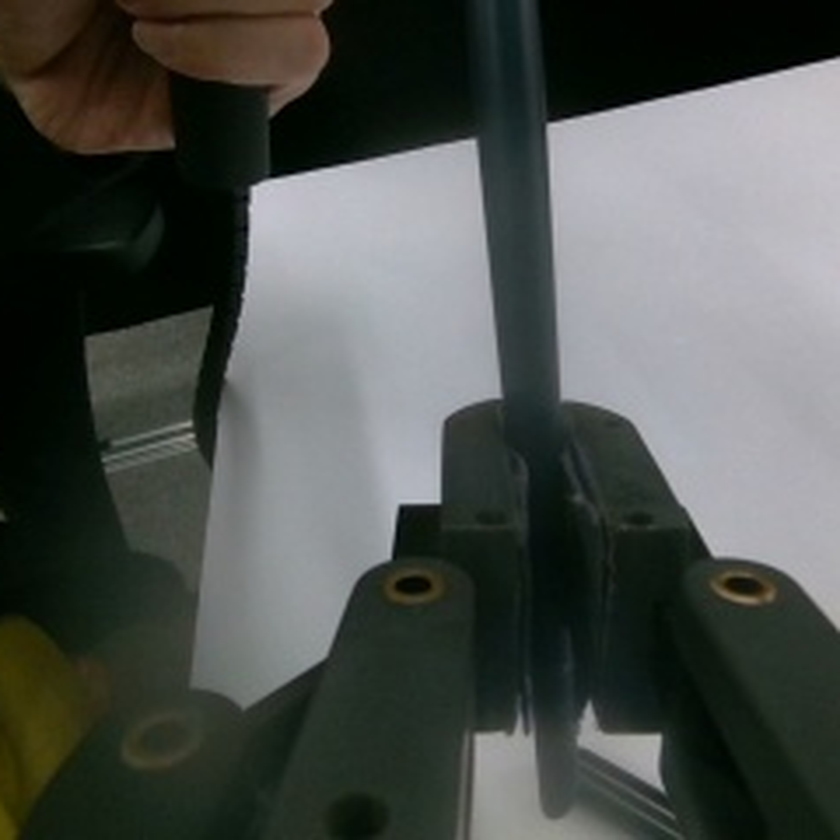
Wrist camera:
[request] 1cm of clearance, enough for the dark handle located at [222, 113]?
A. Yes B. No
[reply] B. No
